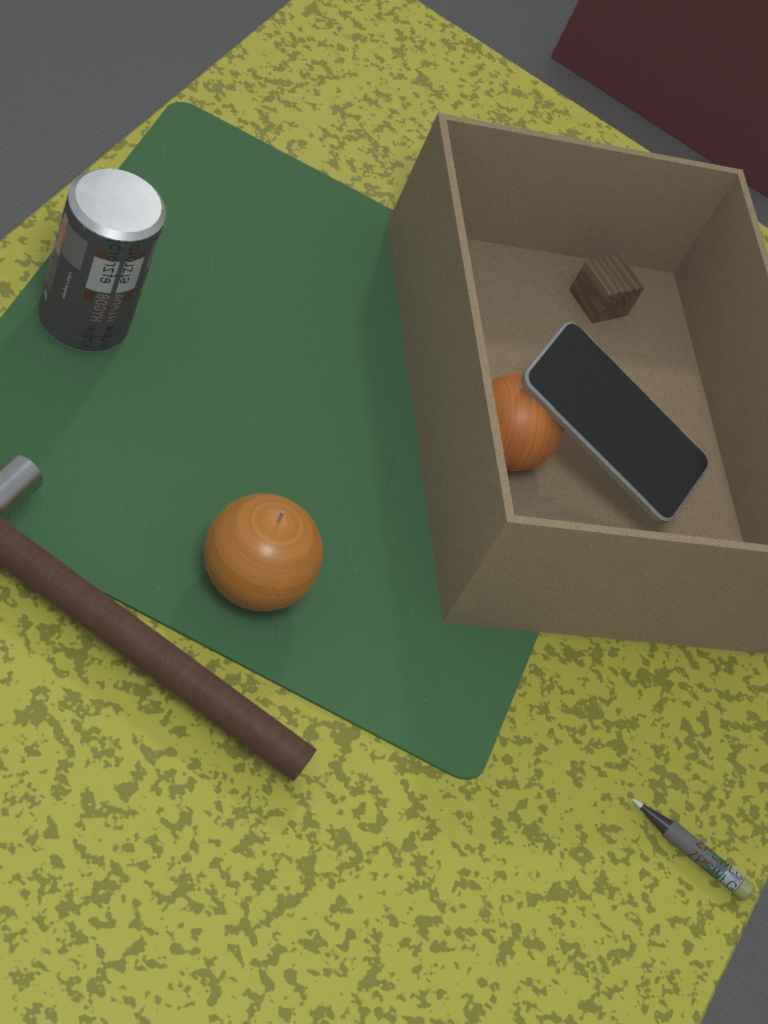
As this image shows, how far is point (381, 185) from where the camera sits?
1.526m

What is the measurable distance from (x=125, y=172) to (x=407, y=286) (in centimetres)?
26.4

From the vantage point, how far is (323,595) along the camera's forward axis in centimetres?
125.8

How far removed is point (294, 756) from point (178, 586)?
150mm

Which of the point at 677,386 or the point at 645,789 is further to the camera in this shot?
the point at 677,386

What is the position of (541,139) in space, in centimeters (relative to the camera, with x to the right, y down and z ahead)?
(12.1, -28.6, 143.2)

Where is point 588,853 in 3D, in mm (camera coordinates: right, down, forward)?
(132, 221, 1208)

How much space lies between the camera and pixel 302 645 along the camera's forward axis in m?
1.229

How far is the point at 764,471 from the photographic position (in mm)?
1392

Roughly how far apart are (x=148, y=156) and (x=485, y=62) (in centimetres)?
37.0

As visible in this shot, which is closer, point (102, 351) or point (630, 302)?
point (102, 351)

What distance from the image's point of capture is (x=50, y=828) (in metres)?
1.097

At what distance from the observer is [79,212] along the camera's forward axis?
4.021ft

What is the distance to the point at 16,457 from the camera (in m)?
1.214

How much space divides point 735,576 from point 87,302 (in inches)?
18.83

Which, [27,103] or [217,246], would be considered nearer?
[217,246]

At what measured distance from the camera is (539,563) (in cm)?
123.0
